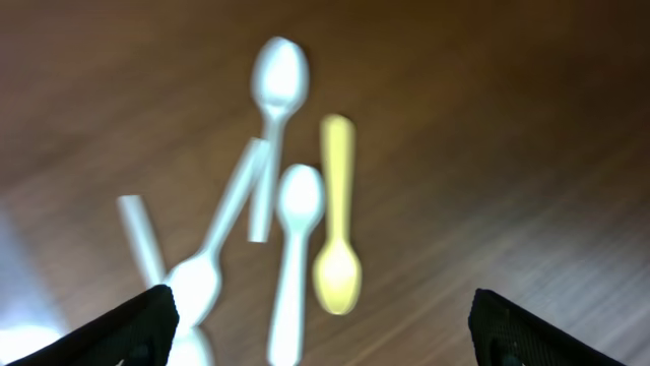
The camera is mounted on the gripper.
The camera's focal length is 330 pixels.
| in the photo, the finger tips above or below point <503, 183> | below |
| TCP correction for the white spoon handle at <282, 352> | left by 3.2 centimeters, down by 16.1 centimeters |
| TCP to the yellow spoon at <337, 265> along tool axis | 14.3 centimeters |
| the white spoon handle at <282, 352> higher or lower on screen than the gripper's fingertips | lower |
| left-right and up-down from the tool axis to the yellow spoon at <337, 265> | right by 1.2 centimeters, down by 10.1 centimeters |
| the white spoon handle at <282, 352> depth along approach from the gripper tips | 11.0 centimeters |
